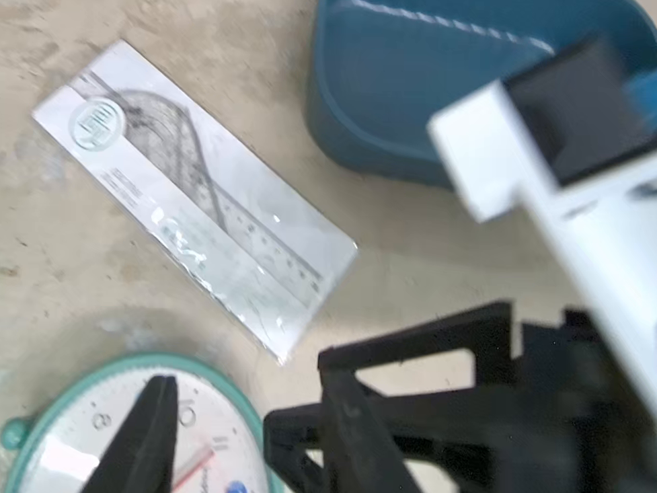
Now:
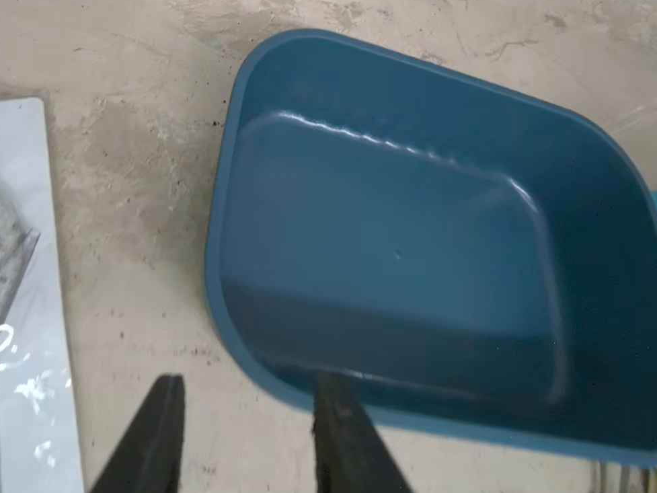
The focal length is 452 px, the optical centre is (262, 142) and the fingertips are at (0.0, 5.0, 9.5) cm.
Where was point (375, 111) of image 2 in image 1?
out of view
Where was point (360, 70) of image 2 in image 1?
out of view
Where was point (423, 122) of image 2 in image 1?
out of view
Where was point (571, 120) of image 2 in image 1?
out of view
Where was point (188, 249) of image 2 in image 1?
[292, 94]
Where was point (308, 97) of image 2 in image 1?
out of view
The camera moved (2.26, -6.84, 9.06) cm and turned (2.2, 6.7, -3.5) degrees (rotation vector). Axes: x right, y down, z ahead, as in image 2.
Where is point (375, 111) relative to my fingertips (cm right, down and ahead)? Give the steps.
In image 1: out of view, so can't triangulate
Depth ≈ 27.6 cm
Right of the camera ≈ 6.9 cm
Down from the camera ≈ -1.7 cm
From the fingertips = (right, down, depth) − fingertips = (6.9, -1.7, 27.6) − (0.0, 5.0, 9.5) = (6.9, -6.7, 18.1) cm
If I closed now, would that point be between the fingertips? no
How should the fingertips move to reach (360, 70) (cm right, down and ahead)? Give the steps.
In image 1: out of view, so can't triangulate
Depth ≈ 25.3 cm
Right of the camera ≈ 5.5 cm
Down from the camera ≈ -3.8 cm
From the fingertips = (right, down, depth) − fingertips = (5.5, -3.8, 25.3) − (0.0, 5.0, 9.5) = (5.5, -8.8, 15.8) cm
If I closed now, would that point be between the fingertips? no
